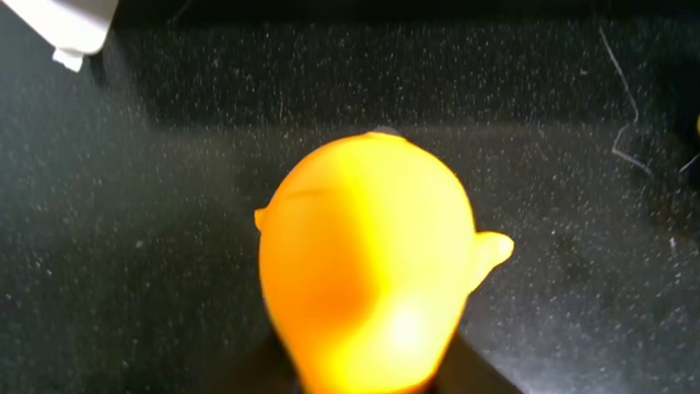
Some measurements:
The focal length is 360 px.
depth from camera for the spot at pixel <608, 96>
Depth: 9.1 in.
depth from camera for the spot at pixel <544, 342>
Depth: 7.2 in.
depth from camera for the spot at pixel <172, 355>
Depth: 7.5 in.
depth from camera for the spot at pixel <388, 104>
Depth: 9.5 in.
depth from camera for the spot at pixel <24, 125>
Depth: 10.1 in.
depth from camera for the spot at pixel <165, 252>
Depth: 8.4 in.
